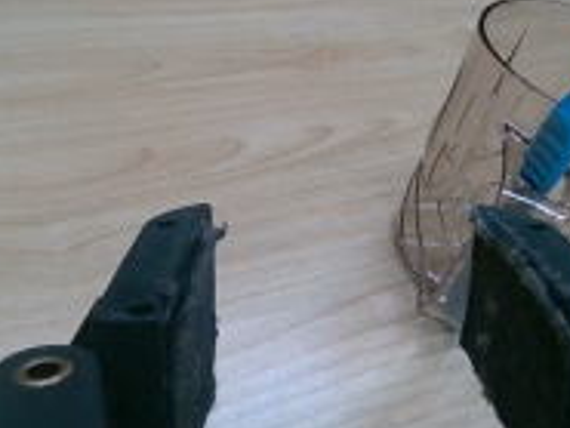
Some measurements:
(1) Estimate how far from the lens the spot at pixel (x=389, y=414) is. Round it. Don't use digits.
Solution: Twenty-three centimetres.
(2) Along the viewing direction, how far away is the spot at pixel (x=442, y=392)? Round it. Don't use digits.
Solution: Twenty-four centimetres.
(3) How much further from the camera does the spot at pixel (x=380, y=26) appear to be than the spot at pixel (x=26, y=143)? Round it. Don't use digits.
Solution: Fourteen centimetres.
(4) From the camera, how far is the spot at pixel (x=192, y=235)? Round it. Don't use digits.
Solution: Nine centimetres.
